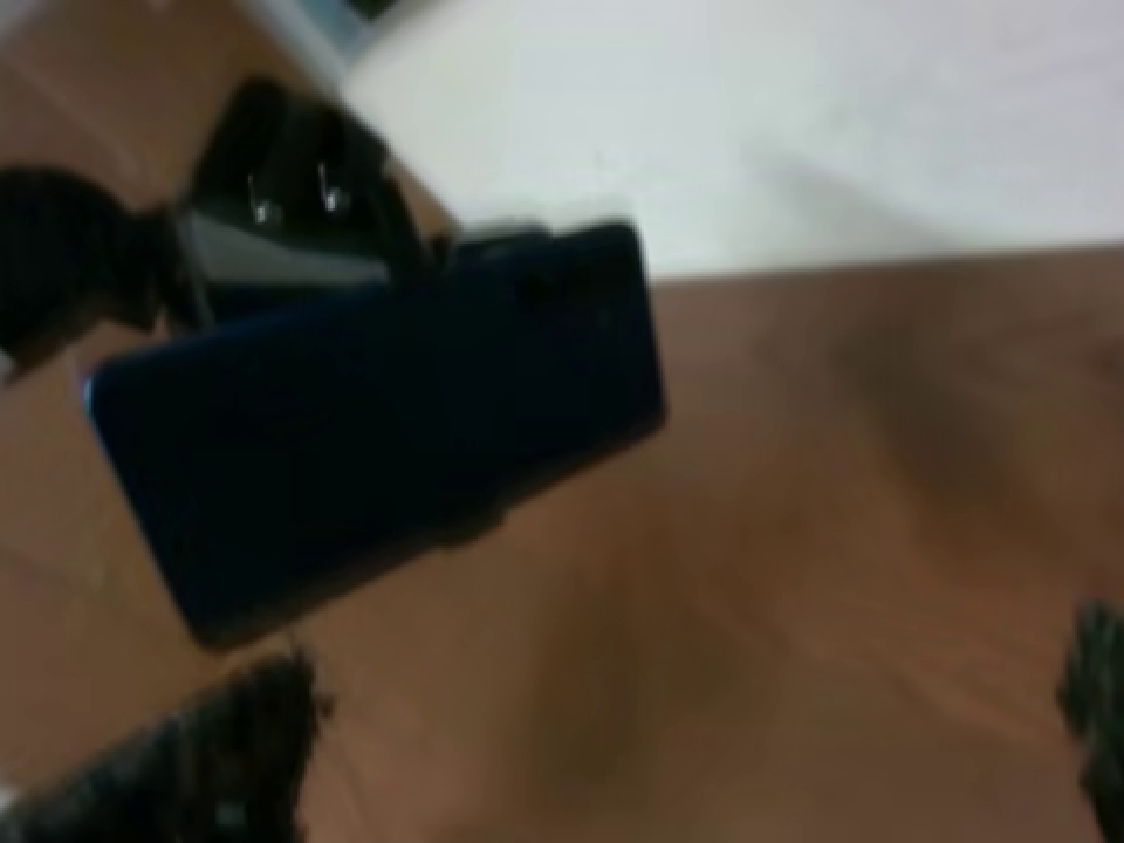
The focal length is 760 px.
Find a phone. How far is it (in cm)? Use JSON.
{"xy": [329, 434], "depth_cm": 19.6}
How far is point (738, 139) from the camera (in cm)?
63.6
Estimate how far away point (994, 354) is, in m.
0.527
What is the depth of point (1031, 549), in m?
0.425
